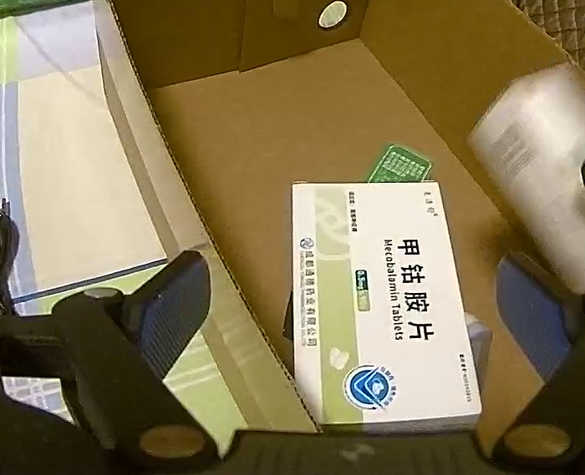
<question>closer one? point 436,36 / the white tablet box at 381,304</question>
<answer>white tablet box at 381,304</answer>
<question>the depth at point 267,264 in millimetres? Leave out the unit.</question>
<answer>365</answer>
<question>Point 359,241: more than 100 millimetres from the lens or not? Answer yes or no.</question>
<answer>yes</answer>
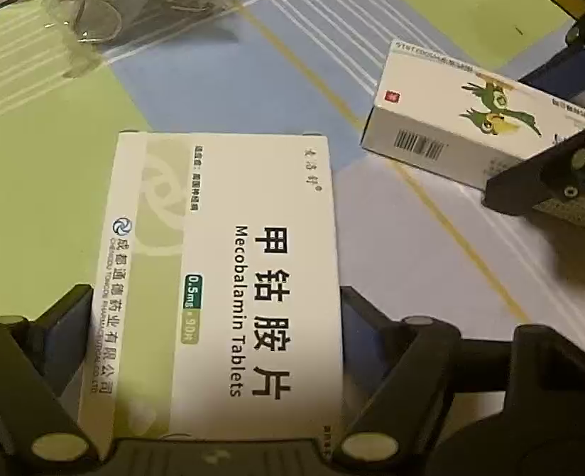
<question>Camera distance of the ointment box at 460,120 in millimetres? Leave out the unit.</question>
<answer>180</answer>
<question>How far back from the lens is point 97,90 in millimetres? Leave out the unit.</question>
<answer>197</answer>
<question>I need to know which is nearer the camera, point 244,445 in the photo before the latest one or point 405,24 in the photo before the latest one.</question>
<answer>point 244,445 in the photo before the latest one</answer>
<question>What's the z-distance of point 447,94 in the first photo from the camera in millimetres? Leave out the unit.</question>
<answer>387</answer>
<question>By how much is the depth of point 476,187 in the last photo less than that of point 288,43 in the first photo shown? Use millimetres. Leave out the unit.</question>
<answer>243</answer>
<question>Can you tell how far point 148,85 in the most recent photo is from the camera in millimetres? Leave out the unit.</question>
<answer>200</answer>
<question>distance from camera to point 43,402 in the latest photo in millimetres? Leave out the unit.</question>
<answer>70</answer>
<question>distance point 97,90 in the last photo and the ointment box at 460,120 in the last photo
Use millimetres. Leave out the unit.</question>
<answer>142</answer>
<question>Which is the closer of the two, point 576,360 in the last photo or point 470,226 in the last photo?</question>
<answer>point 576,360 in the last photo</answer>
